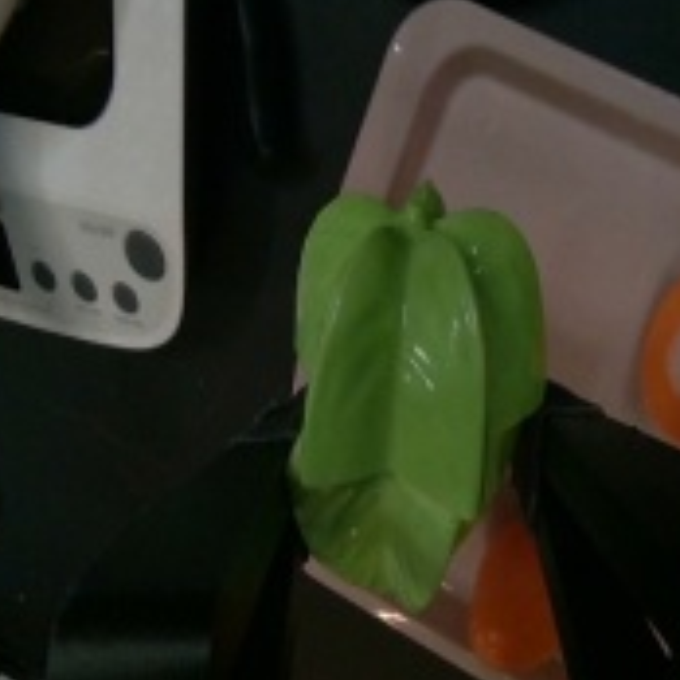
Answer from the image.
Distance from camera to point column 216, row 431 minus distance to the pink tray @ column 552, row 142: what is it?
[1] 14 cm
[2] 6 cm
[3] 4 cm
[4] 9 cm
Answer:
2
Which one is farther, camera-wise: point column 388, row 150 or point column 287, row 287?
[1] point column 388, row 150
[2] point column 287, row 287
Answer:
2
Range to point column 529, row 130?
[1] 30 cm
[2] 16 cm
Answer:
2
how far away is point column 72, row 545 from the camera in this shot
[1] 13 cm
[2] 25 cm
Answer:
2
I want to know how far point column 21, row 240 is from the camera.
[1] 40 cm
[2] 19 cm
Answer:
2
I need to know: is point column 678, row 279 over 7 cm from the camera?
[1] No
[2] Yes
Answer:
2
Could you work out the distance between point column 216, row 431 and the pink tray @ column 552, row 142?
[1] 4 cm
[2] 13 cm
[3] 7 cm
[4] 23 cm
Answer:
2
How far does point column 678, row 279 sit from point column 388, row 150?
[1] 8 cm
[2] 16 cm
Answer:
1
